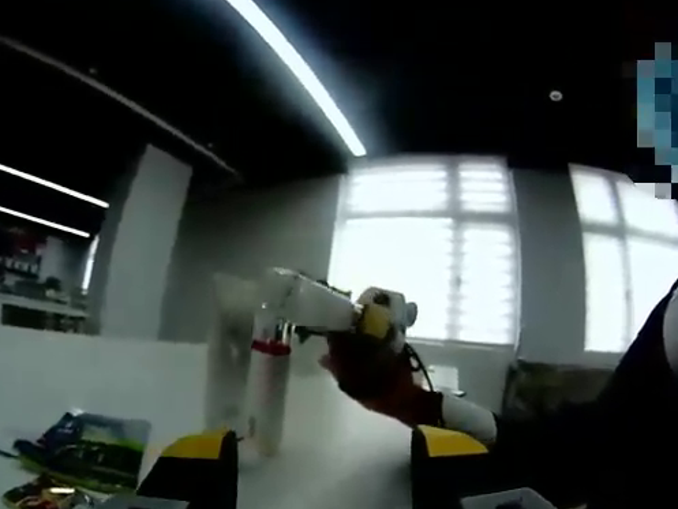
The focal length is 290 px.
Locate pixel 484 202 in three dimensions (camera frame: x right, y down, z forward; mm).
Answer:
(1368, -527, 2457)

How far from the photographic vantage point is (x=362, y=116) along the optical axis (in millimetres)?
2737

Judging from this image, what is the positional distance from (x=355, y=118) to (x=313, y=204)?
104.0 centimetres

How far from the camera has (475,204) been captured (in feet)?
8.176

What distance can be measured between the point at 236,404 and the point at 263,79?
276.2cm

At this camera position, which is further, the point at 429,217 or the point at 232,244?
the point at 232,244

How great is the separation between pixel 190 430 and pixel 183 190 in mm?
3244

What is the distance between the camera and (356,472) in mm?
246

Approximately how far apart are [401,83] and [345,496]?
2.786 m

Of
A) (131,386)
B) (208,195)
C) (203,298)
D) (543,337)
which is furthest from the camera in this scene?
(208,195)

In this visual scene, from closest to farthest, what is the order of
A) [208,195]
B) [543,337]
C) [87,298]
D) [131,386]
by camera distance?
[131,386]
[543,337]
[87,298]
[208,195]

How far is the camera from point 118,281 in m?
2.173

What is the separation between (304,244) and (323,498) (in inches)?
111.52

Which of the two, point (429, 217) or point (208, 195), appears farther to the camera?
point (208, 195)

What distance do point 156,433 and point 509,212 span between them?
282.6 centimetres

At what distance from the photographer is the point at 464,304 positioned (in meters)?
2.277

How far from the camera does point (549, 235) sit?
6.811ft

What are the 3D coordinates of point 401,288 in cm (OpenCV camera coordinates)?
(56.4, 29.6, 253.9)

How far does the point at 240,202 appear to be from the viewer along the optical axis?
3.553m

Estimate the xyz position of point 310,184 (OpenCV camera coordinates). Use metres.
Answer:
(-0.312, -0.790, 3.195)

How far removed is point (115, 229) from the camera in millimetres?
2241

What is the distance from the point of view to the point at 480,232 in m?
2.396

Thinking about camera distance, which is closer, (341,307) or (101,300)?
(341,307)
